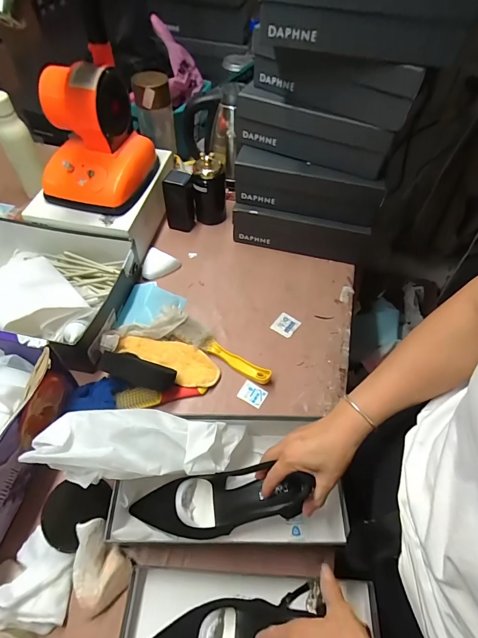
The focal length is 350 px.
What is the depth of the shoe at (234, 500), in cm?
47.8
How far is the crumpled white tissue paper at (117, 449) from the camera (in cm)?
46.6
